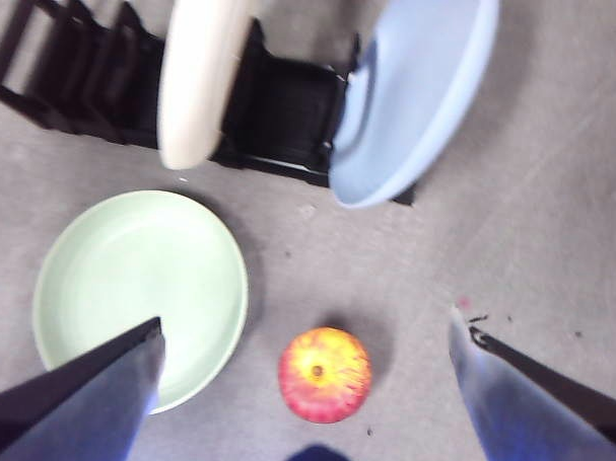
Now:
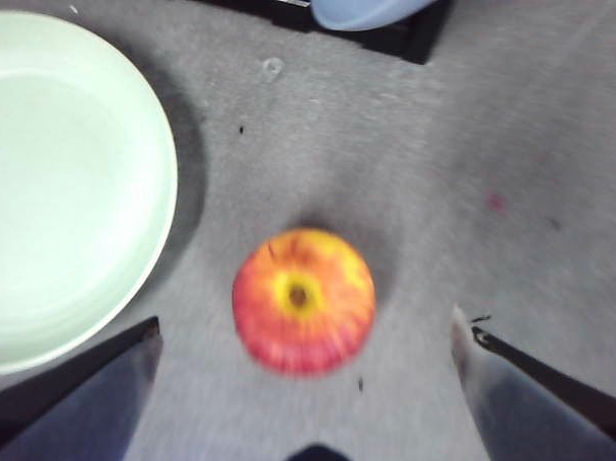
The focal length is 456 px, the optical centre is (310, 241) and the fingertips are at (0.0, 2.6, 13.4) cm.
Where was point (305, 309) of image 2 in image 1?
[321, 379]
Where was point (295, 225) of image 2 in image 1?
[323, 320]
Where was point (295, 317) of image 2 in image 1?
[315, 384]
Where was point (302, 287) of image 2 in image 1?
[319, 365]
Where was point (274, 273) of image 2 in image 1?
[302, 355]
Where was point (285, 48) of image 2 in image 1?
[316, 198]
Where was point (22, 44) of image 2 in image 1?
[151, 207]
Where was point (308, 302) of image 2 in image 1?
[323, 374]
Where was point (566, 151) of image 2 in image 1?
[517, 264]
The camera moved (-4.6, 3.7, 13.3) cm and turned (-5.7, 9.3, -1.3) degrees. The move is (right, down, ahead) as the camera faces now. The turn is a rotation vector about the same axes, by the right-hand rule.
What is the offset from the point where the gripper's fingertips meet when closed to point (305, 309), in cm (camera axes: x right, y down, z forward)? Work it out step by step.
Same point in image 1: (321, 379)
Lens distortion: small
With the camera's turn undone = (321, 379) rotated by (5.7, -9.3, 1.3) degrees = (245, 331)
Shift in x = 245 − 305 = -60 px
Pixels from centre = 245 − 310 = -65 px
Depth = (focal length × move right − pixels from centre × move ahead) / shift = (456 × (-4.6) − (-65) × 13.3) / (-60) = (-2097.6 − (-864.5)) / (-60) = -1233.1 / (-60) = 20.6 cm
Right of the camera = (x − centre x) × depth / focal length = (305 − 310) × 20.6 / 456 = -0.2 cm
Down from the camera = (y − centre y) × depth / focal length = (309 − 241) × 20.6 / 456 = 3.1 cm
Offset = (right, down, depth) − fingertips = (-0.2, 3.1, 20.6) − (0.0, 2.6, 13.4) = (-0.2, 0.5, 7.2) cm
Is that point where the fingertips would close? no
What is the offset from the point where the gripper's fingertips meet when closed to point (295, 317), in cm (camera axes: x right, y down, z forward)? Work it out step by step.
Same point in image 1: (315, 384)
Lens distortion: small
With the camera's turn undone = (315, 384) rotated by (5.7, -9.3, 1.3) degrees = (239, 336)
Shift in x = 239 − 295 = -56 px
Pixels from centre = 239 − 310 = -71 px
Depth = (focal length × move right − pixels from centre × move ahead) / shift = (456 × (-4.6) − (-71) × 13.3) / (-56) = (-2097.6 − (-944.3)) / (-56) = -1153.3 / (-56) = 20.6 cm
Right of the camera = (x − centre x) × depth / focal length = (295 − 310) × 20.6 / 456 = -0.7 cm
Down from the camera = (y − centre y) × depth / focal length = (317 − 241) × 20.6 / 456 = 3.4 cm
Offset = (right, down, depth) − fingertips = (-0.7, 3.4, 20.6) − (0.0, 2.6, 13.4) = (-0.7, 0.8, 7.2) cm
Is that point where the fingertips would close? no
